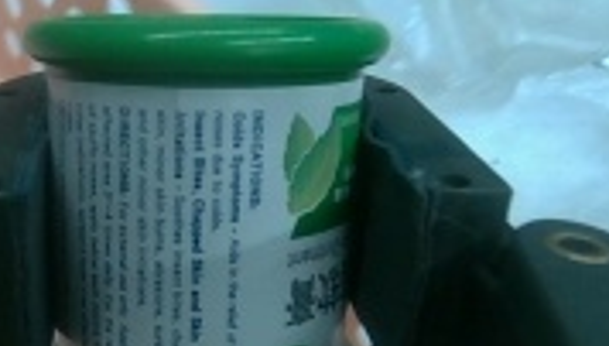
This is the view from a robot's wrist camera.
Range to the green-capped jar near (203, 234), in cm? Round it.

8 cm.

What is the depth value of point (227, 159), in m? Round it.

0.08 m.

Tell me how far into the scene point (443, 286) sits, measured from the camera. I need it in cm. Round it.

8 cm.

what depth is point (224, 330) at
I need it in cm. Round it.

9 cm.

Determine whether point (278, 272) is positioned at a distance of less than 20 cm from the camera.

Yes.

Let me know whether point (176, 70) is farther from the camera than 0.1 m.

No.

